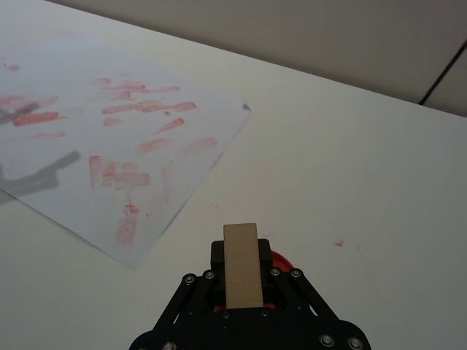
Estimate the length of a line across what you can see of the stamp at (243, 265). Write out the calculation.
Actual size ~ 1.7 cm
Opposite edges: (224, 266), (259, 265)
Size in the image = sqrt((259 - 224)**2 + (266 - 265)**2) = 35 px
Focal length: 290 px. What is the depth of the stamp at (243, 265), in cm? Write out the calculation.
Distance = focal length * actual size / size in the image = 290 * 1.7 / 35 = 14.1 cm
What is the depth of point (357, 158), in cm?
29.3
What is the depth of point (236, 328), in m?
0.104
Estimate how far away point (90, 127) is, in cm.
29.2
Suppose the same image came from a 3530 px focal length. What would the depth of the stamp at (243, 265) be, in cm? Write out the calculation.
Distance = focal length * actual size / size in the image = 3530 * 1.7 / 35 = 171.5 cm
